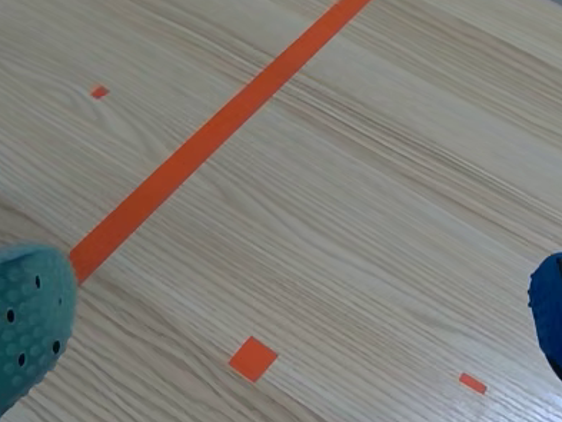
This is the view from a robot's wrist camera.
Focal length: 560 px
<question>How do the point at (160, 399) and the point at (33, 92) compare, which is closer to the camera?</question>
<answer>point at (160, 399)</answer>
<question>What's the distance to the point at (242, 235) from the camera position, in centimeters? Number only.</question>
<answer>34.3</answer>
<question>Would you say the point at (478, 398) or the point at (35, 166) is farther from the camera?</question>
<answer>point at (35, 166)</answer>
